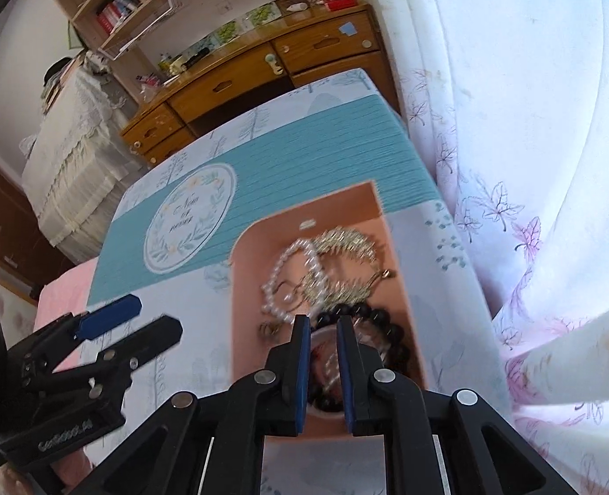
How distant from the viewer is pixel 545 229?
0.840ft

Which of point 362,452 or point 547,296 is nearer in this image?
point 362,452

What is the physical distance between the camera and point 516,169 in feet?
0.796

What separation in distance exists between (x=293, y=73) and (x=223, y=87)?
0.913ft

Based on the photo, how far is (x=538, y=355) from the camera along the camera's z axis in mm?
152

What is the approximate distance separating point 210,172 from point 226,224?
0.151 m

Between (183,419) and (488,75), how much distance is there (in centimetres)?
34.3

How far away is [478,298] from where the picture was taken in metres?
0.171

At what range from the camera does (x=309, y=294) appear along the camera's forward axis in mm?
226

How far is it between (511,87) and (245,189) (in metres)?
0.347

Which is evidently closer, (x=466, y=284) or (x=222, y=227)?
(x=466, y=284)

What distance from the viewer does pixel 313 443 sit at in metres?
0.166

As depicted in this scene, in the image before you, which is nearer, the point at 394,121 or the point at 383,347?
the point at 383,347

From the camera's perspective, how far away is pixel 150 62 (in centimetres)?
113.3

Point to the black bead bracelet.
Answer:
(380, 316)

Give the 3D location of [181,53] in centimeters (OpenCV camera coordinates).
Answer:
(-72.7, -112.3, 113.4)

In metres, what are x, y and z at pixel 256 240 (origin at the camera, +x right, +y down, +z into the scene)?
(-0.044, -0.007, 0.244)

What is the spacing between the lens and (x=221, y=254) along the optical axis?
12.27 inches

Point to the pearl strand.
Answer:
[292, 278]
